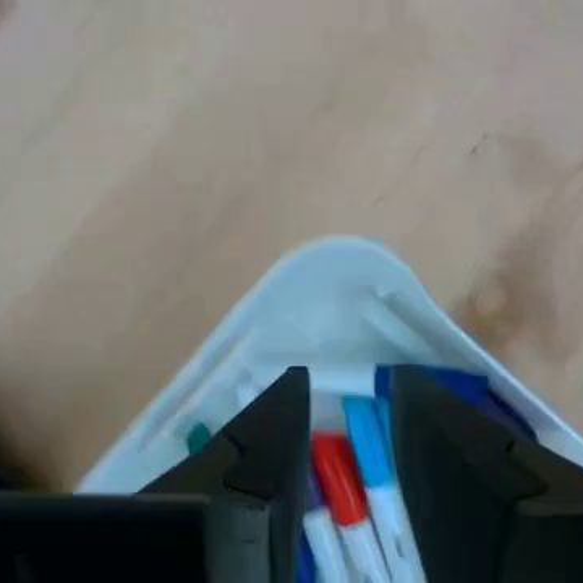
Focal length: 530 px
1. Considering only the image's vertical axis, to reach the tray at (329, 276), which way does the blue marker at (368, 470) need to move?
Up.
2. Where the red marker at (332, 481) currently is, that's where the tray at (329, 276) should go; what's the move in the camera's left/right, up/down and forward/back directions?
Right: 0.1cm; down: 8.2cm; back: 0.5cm.
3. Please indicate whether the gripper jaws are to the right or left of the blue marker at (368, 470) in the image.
Left.
